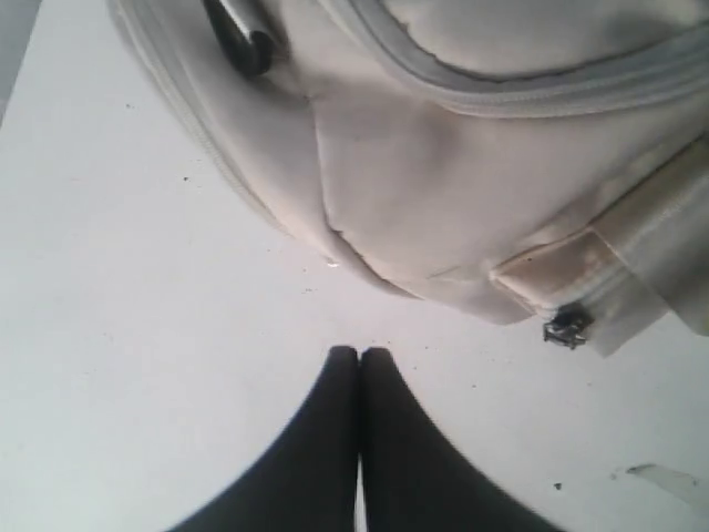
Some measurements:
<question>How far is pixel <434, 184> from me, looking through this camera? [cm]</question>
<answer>It's 17.8 cm away.</answer>
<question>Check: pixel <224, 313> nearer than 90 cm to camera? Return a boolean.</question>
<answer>True</answer>
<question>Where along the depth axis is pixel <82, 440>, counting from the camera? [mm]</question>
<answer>Somewhere near 579 mm.</answer>
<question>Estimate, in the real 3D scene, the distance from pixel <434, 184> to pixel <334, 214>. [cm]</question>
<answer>They're about 3.7 cm apart.</answer>
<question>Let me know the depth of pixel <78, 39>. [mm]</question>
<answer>Looks like 557 mm.</answer>
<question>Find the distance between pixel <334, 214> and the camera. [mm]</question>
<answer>Close to 191 mm.</answer>
